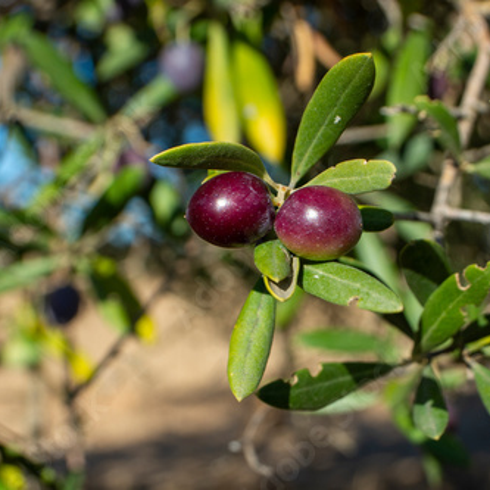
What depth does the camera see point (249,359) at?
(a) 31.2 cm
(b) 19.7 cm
(b) 19.7 cm

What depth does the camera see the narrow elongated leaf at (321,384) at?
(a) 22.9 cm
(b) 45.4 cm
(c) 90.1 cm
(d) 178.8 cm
(a) 22.9 cm

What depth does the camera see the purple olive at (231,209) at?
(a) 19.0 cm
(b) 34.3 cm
(a) 19.0 cm

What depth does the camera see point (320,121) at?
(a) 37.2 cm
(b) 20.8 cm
(b) 20.8 cm

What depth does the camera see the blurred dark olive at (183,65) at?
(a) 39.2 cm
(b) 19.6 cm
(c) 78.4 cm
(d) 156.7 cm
(a) 39.2 cm

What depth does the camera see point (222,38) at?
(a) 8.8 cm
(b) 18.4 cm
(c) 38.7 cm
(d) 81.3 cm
(c) 38.7 cm

